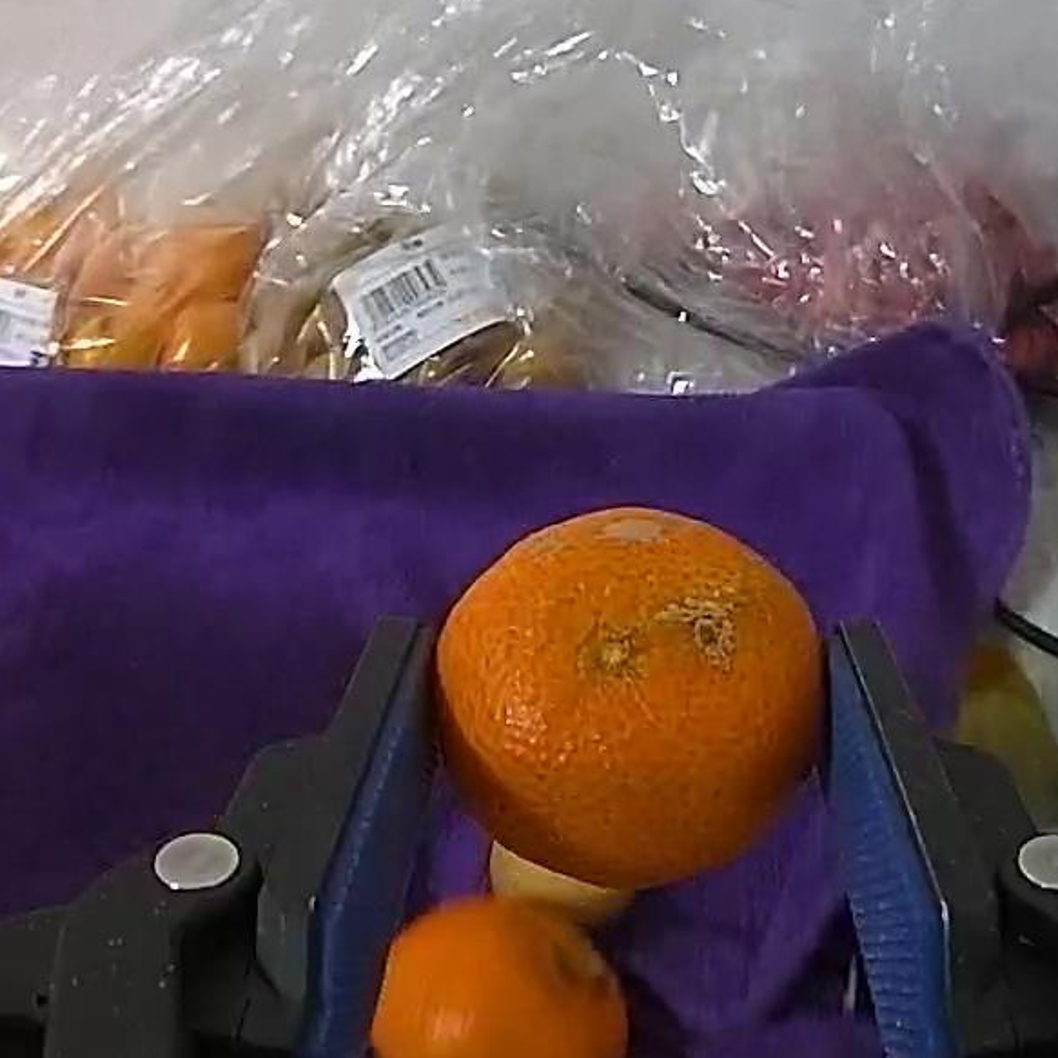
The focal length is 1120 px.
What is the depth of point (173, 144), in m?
0.36
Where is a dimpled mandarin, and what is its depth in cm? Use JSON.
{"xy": [630, 675], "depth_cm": 10.2}
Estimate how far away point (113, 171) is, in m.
0.37
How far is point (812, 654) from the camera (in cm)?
11.1
